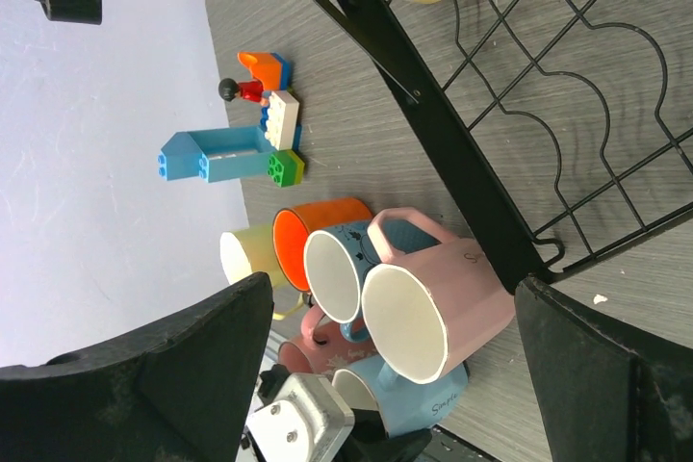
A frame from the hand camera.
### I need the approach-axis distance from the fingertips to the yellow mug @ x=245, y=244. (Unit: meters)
The yellow mug @ x=245, y=244: 0.205 meters.

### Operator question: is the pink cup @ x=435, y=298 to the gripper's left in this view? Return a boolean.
False

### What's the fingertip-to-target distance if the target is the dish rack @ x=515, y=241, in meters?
roughly 0.151 meters

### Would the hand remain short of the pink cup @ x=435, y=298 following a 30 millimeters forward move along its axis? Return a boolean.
True

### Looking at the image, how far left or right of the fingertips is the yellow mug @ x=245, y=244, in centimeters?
16.7 centimeters to the left to line up with the yellow mug @ x=245, y=244.

